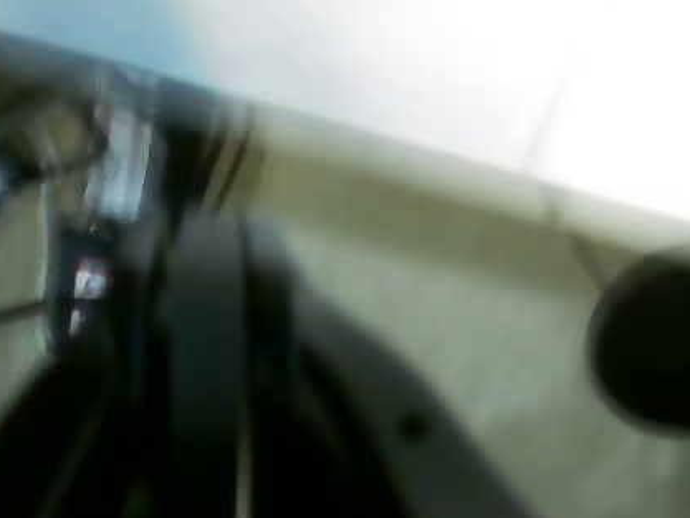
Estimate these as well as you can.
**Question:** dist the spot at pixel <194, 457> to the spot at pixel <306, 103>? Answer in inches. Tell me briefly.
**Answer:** Close to 3.5 inches.

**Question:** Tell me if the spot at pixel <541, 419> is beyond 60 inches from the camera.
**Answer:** no

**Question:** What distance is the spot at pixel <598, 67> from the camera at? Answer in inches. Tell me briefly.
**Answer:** Close to 6.3 inches.

